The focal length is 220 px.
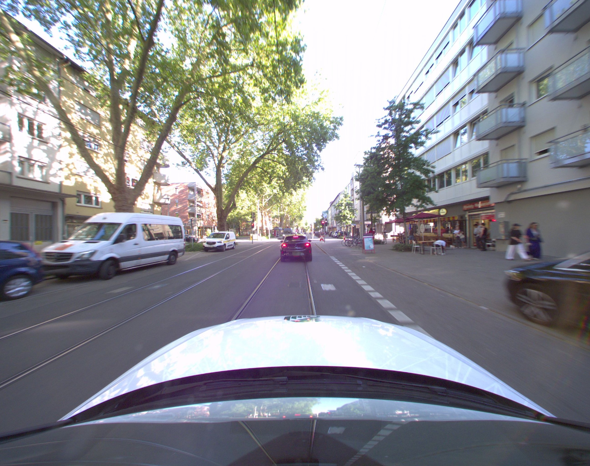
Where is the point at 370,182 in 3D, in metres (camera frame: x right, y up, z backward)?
(5.18, 3.53, -15.96)

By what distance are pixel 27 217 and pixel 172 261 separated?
14.5m

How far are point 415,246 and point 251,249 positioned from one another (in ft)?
46.1

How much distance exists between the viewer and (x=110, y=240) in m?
8.26

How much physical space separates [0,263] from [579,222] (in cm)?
1947

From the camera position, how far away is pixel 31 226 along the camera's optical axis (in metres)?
16.6

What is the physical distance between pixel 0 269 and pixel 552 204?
65.0 feet

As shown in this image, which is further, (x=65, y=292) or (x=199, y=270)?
(x=199, y=270)

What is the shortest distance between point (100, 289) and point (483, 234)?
19030 millimetres

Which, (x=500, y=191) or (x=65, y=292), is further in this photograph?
(x=500, y=191)

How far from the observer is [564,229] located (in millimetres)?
9830

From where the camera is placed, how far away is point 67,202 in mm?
18964

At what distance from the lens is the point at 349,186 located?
201 ft

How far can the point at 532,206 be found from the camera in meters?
11.2

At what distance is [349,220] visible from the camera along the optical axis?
45567mm

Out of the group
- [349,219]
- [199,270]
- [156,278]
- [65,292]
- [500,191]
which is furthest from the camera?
[349,219]

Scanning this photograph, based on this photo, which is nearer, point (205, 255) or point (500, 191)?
point (500, 191)

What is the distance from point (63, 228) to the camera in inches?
728

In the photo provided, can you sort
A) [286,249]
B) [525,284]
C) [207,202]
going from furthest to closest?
[207,202], [286,249], [525,284]

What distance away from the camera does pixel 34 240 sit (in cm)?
1680

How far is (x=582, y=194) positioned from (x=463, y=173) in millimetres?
7631

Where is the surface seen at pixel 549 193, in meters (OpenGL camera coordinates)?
(11.76, 1.76, -10.37)

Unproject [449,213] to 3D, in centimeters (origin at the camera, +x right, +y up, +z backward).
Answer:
(1320, 161, -1938)
